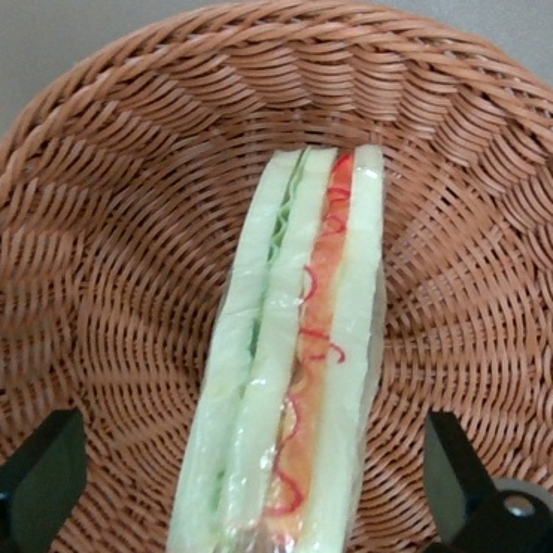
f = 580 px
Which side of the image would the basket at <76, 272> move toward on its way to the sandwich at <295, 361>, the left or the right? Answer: Right
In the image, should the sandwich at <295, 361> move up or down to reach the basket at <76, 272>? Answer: Up
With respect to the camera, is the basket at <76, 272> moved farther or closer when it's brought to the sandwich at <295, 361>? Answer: Closer
